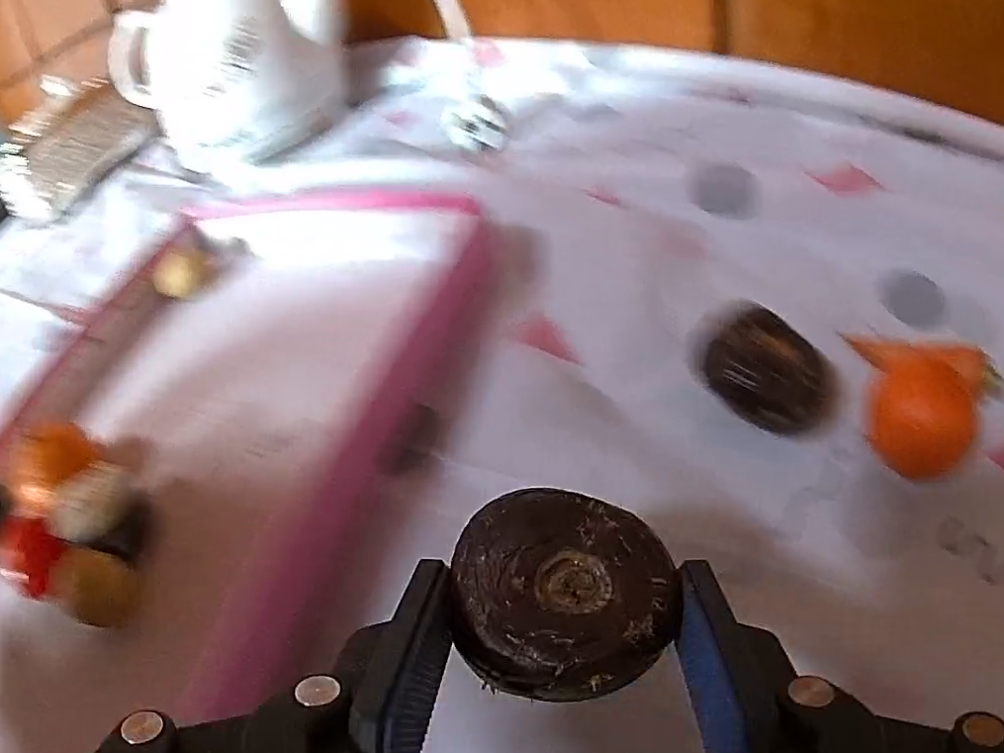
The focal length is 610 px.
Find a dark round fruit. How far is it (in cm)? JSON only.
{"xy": [566, 589], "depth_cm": 10.5}
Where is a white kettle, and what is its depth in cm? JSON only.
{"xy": [241, 45], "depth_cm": 31.2}
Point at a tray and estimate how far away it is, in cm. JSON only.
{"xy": [258, 402], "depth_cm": 21.1}
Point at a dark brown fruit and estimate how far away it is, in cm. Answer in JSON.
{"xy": [764, 370], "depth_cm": 17.6}
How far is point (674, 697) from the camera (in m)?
0.137
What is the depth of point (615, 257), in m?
0.246
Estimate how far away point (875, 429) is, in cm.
17.1
